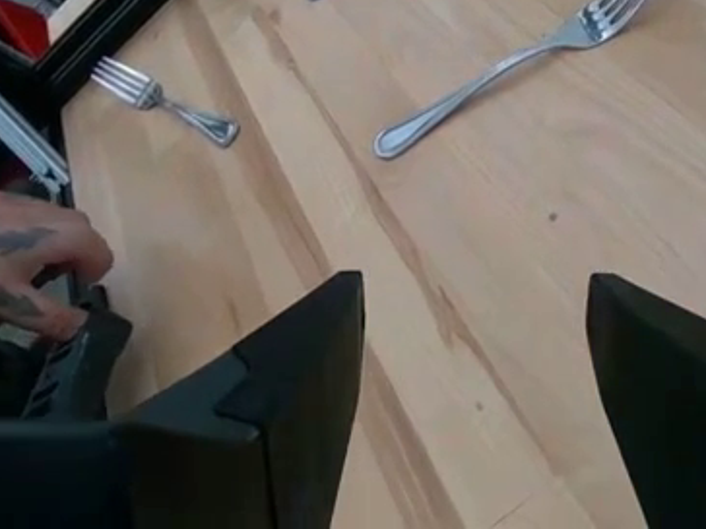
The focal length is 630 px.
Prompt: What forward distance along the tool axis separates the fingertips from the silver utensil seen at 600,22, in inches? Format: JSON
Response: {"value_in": 9.3}

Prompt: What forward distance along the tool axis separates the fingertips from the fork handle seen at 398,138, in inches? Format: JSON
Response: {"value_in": 10.1}

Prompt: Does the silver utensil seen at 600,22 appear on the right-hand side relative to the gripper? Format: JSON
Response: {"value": true}

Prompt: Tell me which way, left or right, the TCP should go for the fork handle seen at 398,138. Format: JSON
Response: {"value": "left"}

